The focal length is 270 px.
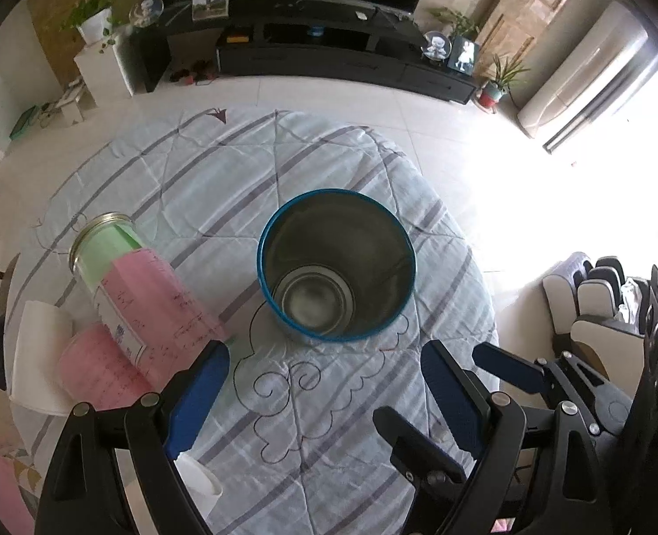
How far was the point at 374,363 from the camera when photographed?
203 millimetres

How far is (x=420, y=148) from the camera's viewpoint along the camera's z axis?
125.9 cm

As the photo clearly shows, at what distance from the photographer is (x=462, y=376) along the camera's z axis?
0.082 meters

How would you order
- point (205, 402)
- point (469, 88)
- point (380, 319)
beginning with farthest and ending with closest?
1. point (469, 88)
2. point (380, 319)
3. point (205, 402)

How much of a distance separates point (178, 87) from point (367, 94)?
1.093m

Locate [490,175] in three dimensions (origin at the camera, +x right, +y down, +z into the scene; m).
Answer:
(0.954, -0.544, 1.327)

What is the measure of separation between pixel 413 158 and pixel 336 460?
1.323 metres

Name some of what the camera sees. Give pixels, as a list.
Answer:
- blue cup [335, 265]

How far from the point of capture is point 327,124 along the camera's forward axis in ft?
0.862

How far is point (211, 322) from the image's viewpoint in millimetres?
151

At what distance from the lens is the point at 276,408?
181 millimetres

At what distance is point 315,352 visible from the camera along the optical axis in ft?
0.652

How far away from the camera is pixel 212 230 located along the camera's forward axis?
0.210m

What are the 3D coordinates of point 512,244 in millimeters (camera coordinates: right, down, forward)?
(990, -124, 1215)

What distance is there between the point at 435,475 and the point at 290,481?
14.6 cm

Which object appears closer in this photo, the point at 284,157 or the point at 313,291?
the point at 313,291

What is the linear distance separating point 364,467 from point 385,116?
4.899 feet

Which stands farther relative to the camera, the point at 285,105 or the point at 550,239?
the point at 550,239
